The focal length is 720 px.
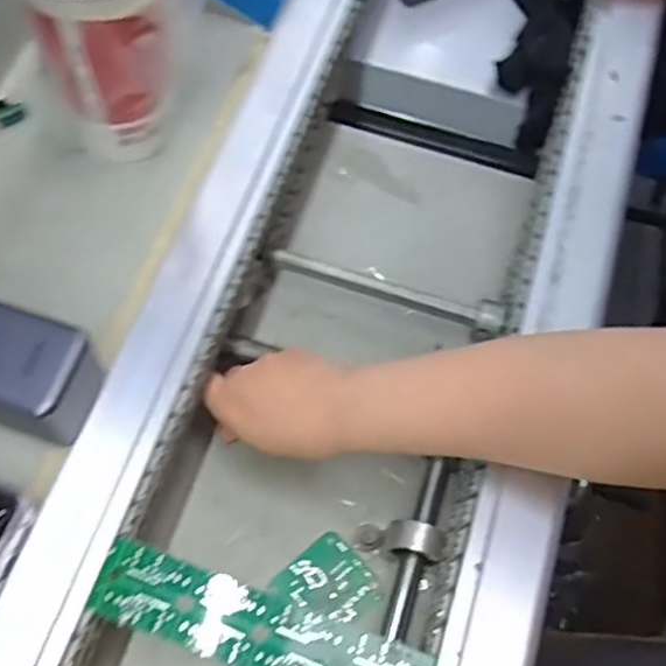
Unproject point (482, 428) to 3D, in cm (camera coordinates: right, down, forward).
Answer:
(8.1, 5.3, 39.6)

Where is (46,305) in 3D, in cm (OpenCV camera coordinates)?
(-17.6, -1.7, 44.0)

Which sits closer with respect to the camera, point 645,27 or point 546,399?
point 546,399

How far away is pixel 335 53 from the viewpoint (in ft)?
1.879

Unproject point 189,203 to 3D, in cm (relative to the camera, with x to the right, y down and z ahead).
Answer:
(-9.8, -8.6, 49.9)

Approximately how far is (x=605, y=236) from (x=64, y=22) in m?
0.350

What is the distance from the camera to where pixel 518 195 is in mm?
620

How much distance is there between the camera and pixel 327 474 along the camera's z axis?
51.4 centimetres

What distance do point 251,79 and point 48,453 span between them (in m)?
0.304

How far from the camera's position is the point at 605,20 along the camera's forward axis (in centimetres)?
59.6

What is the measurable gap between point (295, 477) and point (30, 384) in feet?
0.684

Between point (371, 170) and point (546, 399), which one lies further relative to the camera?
point (371, 170)

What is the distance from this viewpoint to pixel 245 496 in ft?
1.629

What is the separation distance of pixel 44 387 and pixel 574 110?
1.370ft

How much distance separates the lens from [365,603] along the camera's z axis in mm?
478

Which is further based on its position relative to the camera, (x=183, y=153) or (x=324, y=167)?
(x=324, y=167)

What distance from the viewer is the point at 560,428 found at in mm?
372

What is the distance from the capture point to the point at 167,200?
1.637 feet

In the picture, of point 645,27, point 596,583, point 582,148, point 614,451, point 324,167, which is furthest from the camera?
point 596,583

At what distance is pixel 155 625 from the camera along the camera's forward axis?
1.186 feet

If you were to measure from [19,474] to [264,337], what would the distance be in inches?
9.35

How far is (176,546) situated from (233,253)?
199mm

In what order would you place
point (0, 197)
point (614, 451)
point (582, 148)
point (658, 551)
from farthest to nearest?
point (658, 551) → point (582, 148) → point (0, 197) → point (614, 451)
